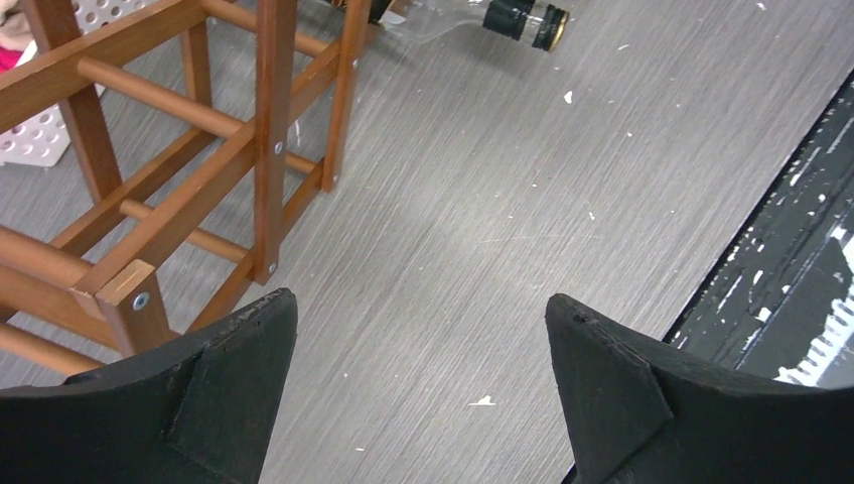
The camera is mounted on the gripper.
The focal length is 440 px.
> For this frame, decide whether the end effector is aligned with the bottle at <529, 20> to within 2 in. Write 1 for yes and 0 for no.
0
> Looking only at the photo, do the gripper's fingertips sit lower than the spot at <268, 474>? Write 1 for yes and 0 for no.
0
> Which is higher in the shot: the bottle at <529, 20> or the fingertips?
the bottle at <529, 20>
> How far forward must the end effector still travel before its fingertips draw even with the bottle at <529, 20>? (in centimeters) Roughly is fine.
22
